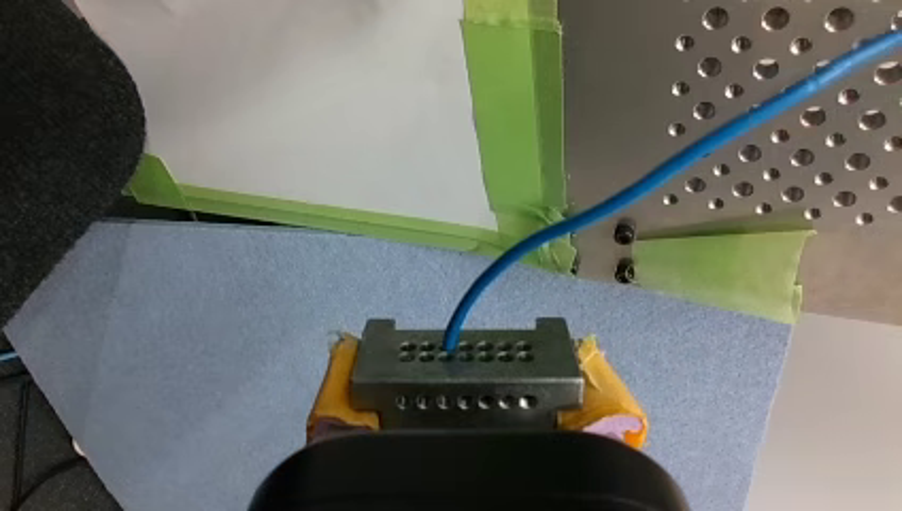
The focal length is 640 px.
Q1. quick one: does the grey perforated connector block seen at (503, 384) move right or left to get to the green tape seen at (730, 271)?
A1. Right.

Q2. i need to know: does the grey perforated connector block seen at (503, 384) go farther from the camera or closer to the camera when it's moved to the green tape?
A2. Farther.

Q3. The grey perforated connector block seen at (503, 384) stays where it is. Does the green tape need to move up or down in the image to get there?
A3. Down.

